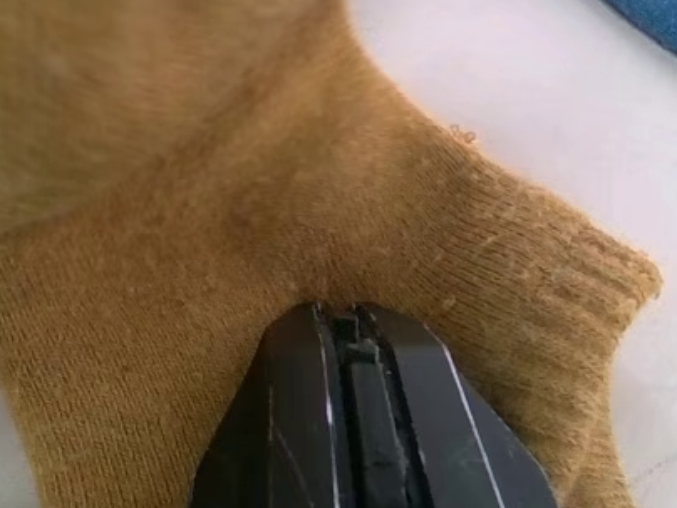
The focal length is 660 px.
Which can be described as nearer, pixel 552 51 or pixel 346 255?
pixel 346 255

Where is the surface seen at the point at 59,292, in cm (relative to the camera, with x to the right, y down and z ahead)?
(-3.7, 0.5, 8.3)

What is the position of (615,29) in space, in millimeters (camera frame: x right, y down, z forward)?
(65, -53, 163)

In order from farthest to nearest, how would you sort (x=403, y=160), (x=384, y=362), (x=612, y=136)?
1. (x=612, y=136)
2. (x=403, y=160)
3. (x=384, y=362)

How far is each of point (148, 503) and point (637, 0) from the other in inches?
6.10

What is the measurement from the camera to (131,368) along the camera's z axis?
0.083m

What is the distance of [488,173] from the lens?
99 millimetres

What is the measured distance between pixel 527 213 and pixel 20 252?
0.069 metres

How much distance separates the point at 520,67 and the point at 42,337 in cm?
11.2

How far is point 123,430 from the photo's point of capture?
0.261 feet

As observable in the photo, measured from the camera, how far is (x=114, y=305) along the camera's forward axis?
0.278 feet

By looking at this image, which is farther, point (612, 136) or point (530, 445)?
point (612, 136)

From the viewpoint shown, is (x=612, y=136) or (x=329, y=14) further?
(x=612, y=136)

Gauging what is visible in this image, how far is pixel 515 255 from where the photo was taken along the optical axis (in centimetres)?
9.5

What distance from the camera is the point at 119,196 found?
88 millimetres

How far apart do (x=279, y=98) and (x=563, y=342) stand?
0.054m

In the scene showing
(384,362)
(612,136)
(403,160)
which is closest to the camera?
(384,362)

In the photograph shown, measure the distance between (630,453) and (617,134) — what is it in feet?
0.222

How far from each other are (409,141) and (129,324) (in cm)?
5.0

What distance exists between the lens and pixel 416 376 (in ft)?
0.244

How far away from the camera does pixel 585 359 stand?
9.1cm

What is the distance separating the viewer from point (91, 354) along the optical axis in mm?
82

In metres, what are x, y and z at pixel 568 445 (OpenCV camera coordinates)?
(0.029, 0.025, 0.088)
